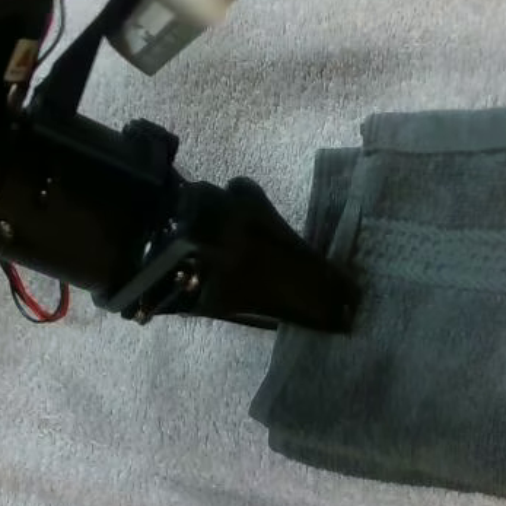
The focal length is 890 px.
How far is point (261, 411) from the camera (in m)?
0.396
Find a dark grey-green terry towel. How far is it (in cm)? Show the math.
Location: (483, 226)
Endpoints: (424, 485), (477, 111)
Size in pixels = sqrt((477 - 424)**2 + (485 - 111)**2) = 378 px
Actual size ~ 16.1 cm
Depth = focal length * actual size / size in pixels = 890 * 16.1 / 378 = 37.9 cm
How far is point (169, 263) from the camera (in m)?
0.290
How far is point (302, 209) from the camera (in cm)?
42.4
